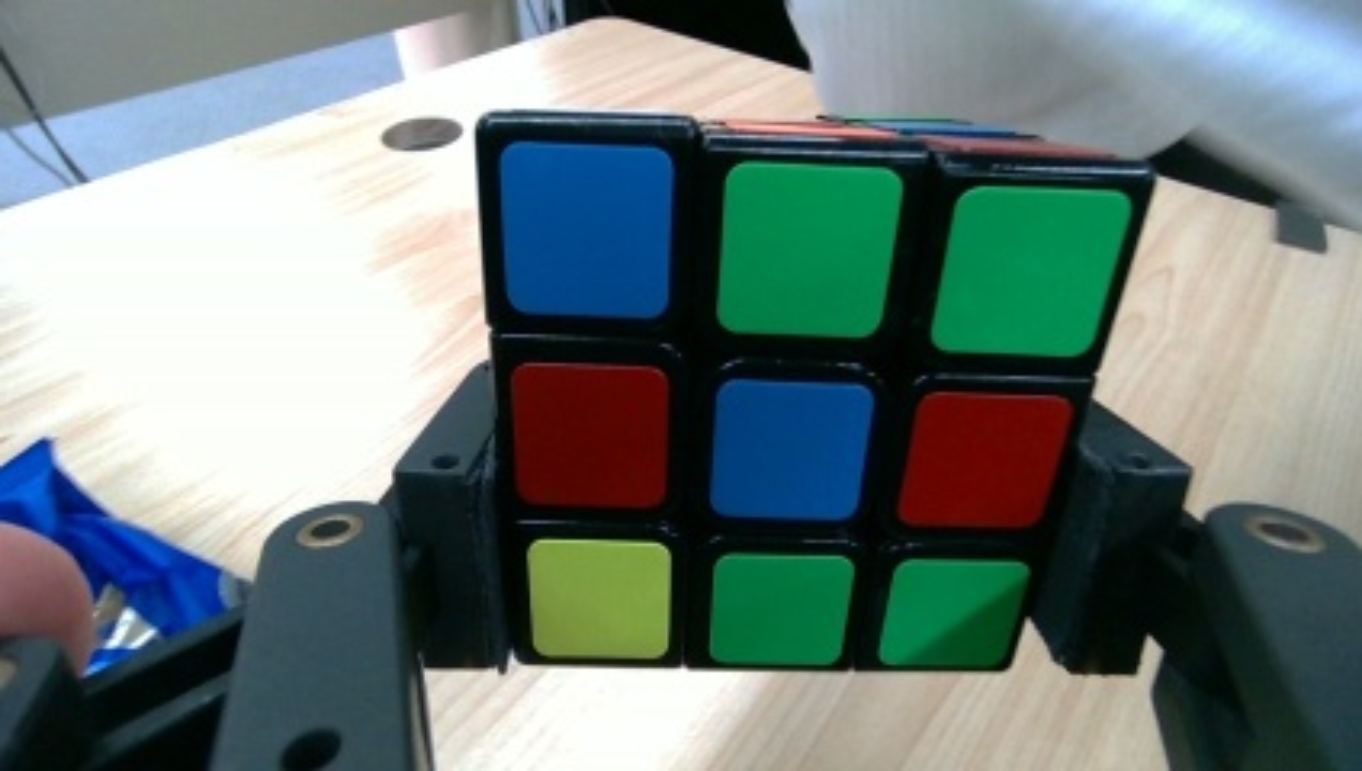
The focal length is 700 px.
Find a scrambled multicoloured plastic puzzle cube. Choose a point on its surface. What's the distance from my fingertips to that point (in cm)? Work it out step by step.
Where the fingertips would meet: pixel (742, 397), depth ~ 11.2 cm
Scrambled multicoloured plastic puzzle cube: pixel (801, 300), depth ~ 7.0 cm
Forward = object depth - fingertip depth = 7.0 - 11.2 = -4.2 cm
Right of the fingertips ~ 0.2 cm
Down from the fingertips ~ -1.1 cm
Total distance = sqrt(forward**2 + right**2 + down**2) = sqrt((-4.2)**2 + 0.2**2 + (-1.1)**2) = 4.3 cm
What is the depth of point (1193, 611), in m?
0.07
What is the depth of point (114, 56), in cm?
123.8
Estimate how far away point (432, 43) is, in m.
2.00
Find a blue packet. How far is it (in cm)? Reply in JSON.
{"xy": [159, 589], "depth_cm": 17.4}
